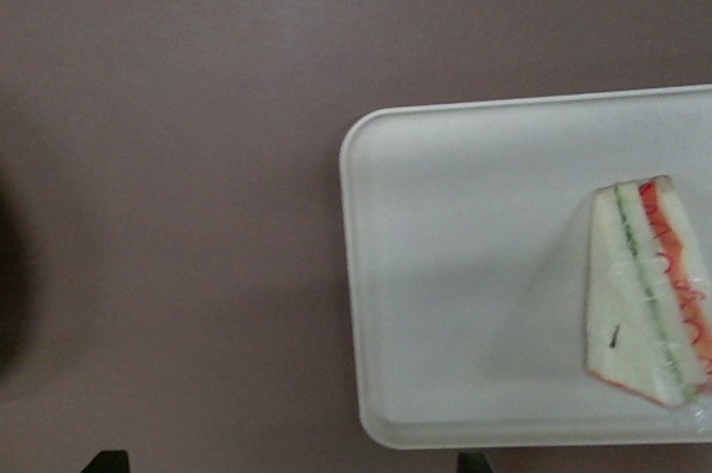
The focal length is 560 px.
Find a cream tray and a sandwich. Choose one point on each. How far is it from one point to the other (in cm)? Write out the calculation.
Cream tray: pixel (465, 288), depth ≈ 40.3 cm
Sandwich: pixel (659, 291), depth ≈ 32.9 cm
Gap across the image ≈ 9.9 cm
Depth gap = 40.3 - 32.9 = 7.4 cm
Distance = sqrt(gap across the image^2 + depth gap^2) = sqrt(9.9^2 + 7.4^2) = 12.4 cm
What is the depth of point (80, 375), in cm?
46.1
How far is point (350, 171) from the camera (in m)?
0.378
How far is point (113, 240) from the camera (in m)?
0.413
